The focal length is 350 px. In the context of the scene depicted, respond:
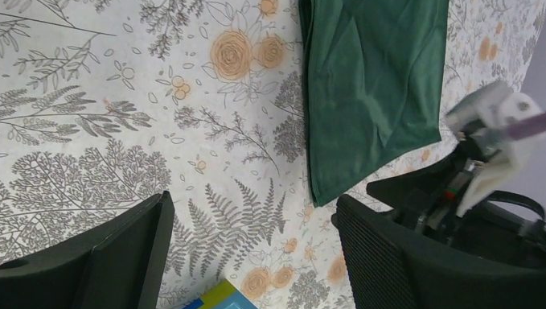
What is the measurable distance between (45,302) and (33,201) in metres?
0.19

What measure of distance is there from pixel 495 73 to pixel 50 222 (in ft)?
2.38

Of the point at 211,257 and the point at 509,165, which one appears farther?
the point at 211,257

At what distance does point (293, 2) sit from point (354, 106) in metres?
0.14

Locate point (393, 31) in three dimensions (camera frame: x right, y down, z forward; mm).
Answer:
(138, -141, 401)

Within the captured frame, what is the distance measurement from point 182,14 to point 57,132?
0.12 metres

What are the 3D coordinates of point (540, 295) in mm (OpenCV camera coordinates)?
(35, 19, 47)

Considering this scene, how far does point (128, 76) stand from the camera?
0.23 metres

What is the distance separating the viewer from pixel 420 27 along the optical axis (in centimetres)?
42.5

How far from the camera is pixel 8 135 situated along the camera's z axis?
0.640ft

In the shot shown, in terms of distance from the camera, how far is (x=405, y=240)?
0.306 feet

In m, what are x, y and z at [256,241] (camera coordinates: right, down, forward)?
(-0.018, 0.089, 0.353)

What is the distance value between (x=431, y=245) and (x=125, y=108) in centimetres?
21.1

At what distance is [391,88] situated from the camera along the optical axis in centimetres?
42.3

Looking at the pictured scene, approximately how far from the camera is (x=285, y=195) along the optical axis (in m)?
0.36

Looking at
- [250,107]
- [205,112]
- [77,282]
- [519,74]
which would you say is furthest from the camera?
[519,74]

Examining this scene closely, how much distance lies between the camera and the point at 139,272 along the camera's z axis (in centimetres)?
10.7

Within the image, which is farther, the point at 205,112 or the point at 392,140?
the point at 392,140

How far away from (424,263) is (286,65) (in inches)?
10.51

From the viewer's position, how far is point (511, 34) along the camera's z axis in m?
0.64

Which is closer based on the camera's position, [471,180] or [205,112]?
[471,180]

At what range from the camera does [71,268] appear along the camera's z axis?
0.224ft

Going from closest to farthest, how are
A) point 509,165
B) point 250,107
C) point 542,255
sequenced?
1. point 509,165
2. point 542,255
3. point 250,107
